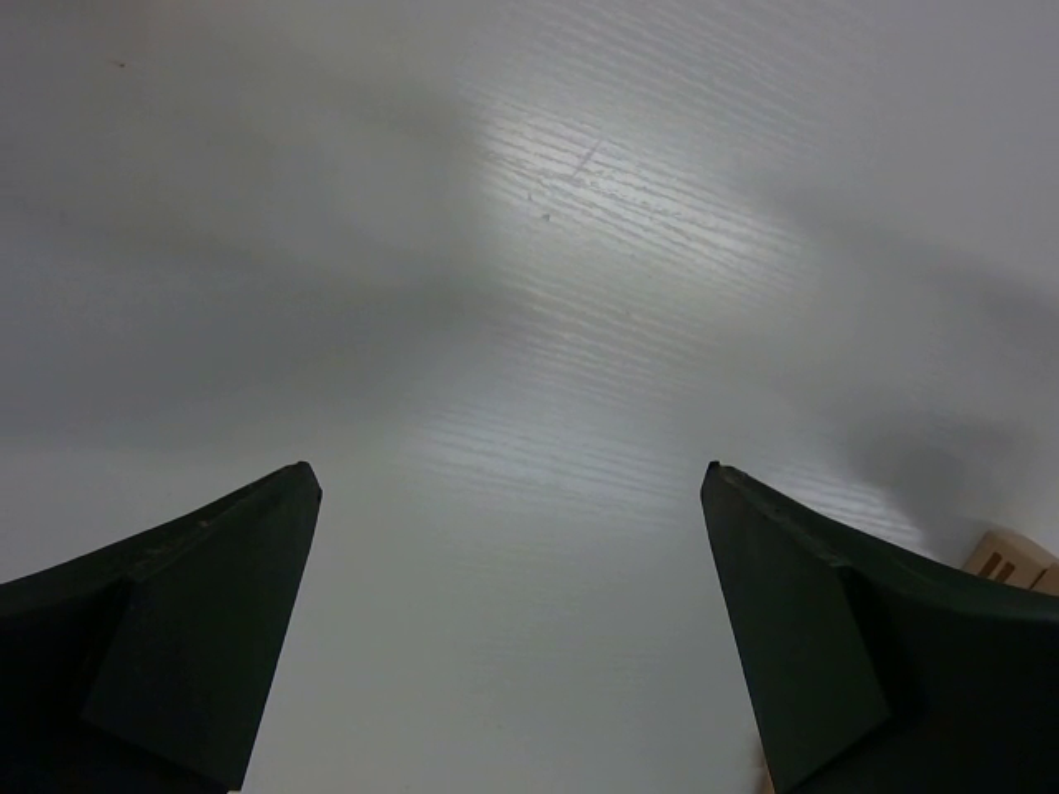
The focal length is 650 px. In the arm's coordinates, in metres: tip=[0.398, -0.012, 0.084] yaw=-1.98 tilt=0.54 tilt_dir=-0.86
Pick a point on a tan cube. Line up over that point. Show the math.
Tan cube: at (1010, 558)
Where the gripper would land: (458, 371)
Offset right in the picture: about 0.261 m
Offset up in the picture: about -0.119 m
Picture right, in the arm's axes = (cos(yaw), sin(yaw)) = (cos(-1.98), sin(-1.98)) = (-0.398, -0.917)
Picture up, in the arm's axes = (-sin(yaw), cos(yaw)) = (0.917, -0.398)
Move = offset right * picture right + offset up * picture up = 0.261 * (-0.398, -0.917) + (-0.119) * (0.917, -0.398) = (-0.213, -0.192) m
Goal = tip + move = (0.398, -0.012) + (-0.213, -0.192) = (0.185, -0.204) m
Distance to move = sqrt((-0.213)^2 + (-0.192)^2) = 0.287 m
Lined up already (within 0.02 m)? 0.287 >= 0.02, so no
